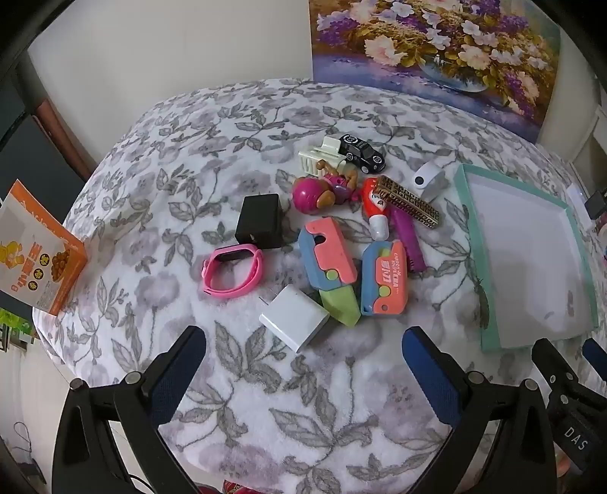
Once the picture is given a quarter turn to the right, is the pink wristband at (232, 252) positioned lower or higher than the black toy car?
Higher.
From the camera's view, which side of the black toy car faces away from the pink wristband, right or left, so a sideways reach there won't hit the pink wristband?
Right.
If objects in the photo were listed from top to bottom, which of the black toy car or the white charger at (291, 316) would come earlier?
The black toy car.
